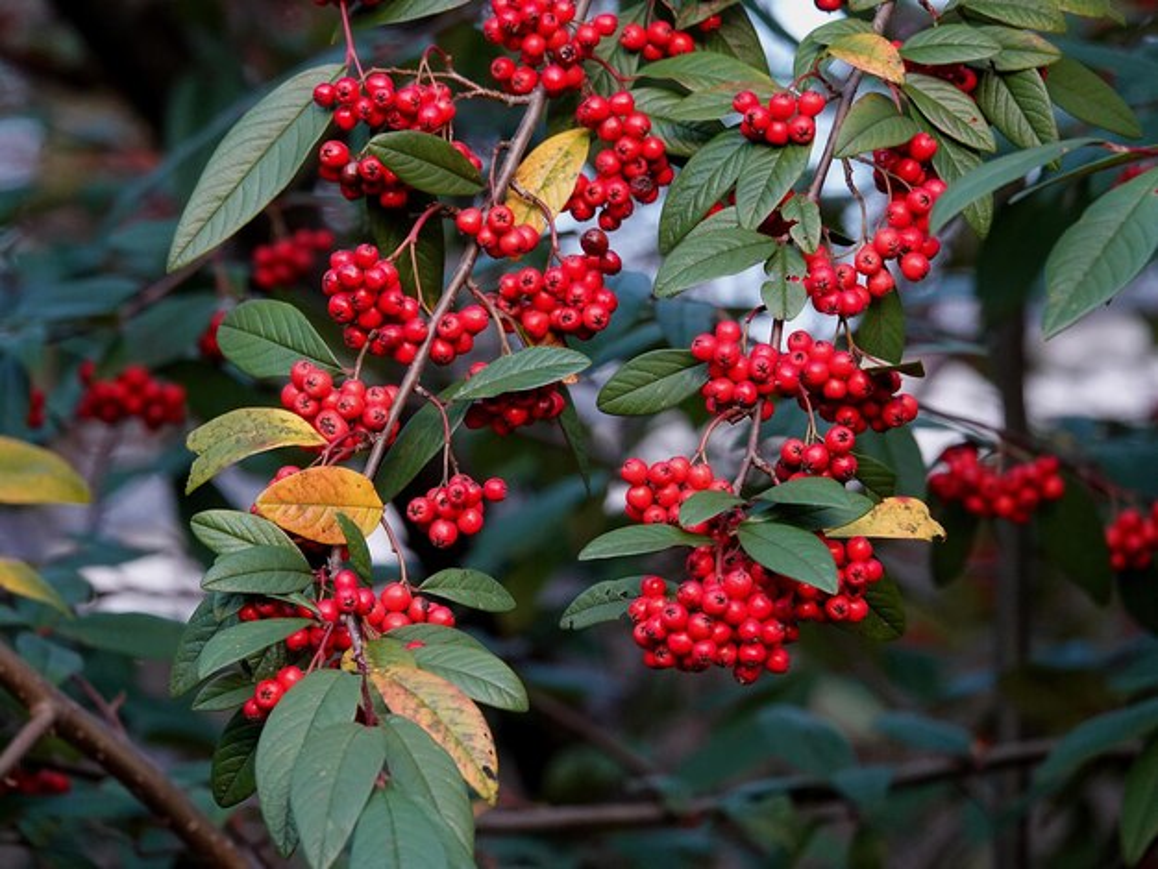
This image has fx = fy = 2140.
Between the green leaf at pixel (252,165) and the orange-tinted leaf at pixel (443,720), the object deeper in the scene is the green leaf.
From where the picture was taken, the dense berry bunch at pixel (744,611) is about 53.3 centimetres away.
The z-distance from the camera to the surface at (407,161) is 56.9 centimetres.
